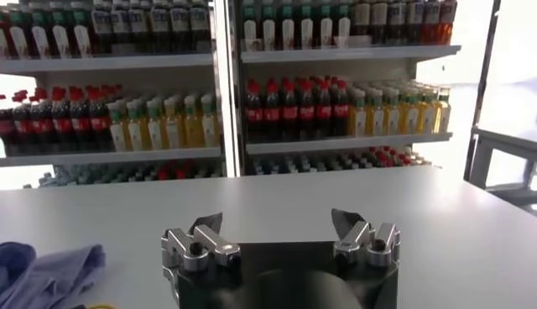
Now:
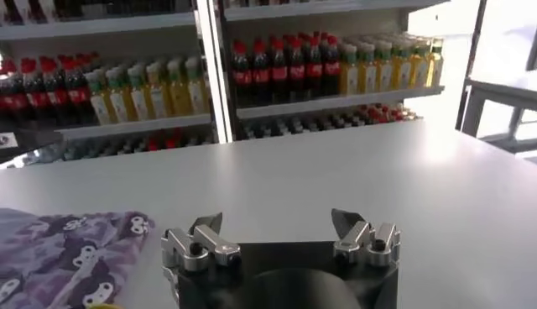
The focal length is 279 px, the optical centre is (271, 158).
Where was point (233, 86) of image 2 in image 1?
[245, 123]
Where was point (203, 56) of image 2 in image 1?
[218, 93]
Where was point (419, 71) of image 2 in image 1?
[426, 118]
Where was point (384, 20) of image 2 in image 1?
[393, 68]
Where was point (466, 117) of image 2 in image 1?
[475, 165]
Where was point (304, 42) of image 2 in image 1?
[314, 85]
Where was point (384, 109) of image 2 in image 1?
[392, 152]
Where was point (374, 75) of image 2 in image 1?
[382, 119]
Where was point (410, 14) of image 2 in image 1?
[418, 64]
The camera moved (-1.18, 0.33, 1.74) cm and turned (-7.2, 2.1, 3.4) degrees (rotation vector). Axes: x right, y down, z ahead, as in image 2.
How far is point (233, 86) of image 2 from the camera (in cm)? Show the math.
Same point in image 1: (245, 123)
Lens distortion: small
Without the rotation = (245, 123) rotated by (7.2, -2.1, -3.4) degrees = (231, 88)
Parallax in x = 231 - 233 = -2 px, too small to triangulate
Depth ~ 104.1 cm
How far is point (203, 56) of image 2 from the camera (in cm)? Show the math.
Same point in image 1: (218, 93)
Lens distortion: small
Without the rotation = (218, 93) rotated by (7.2, -2.1, -3.4) degrees = (200, 58)
Parallax in x = 200 - 203 = -3 px, too small to triangulate
Depth ~ 90.5 cm
